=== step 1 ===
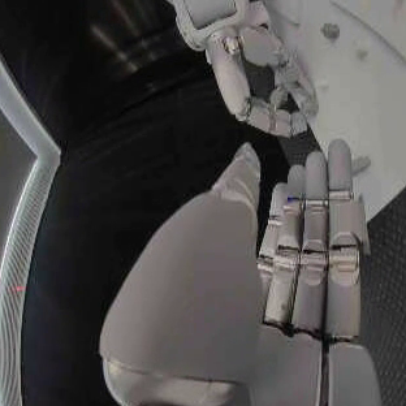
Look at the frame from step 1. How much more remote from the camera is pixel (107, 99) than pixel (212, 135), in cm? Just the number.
42.3
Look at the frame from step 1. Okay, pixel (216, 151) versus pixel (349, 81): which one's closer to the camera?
pixel (349, 81)
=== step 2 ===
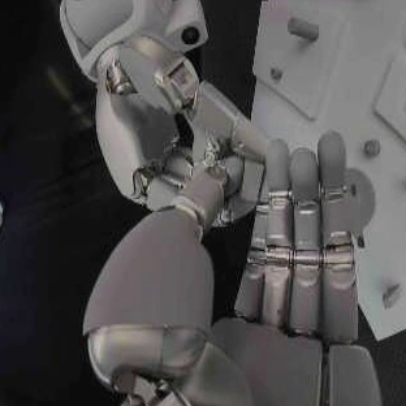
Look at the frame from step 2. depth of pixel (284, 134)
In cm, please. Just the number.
26.5
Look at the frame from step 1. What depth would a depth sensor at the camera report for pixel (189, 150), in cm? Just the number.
110.7
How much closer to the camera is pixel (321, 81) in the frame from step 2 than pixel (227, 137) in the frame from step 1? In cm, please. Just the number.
91.7
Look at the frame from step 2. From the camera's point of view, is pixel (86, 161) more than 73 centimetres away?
yes
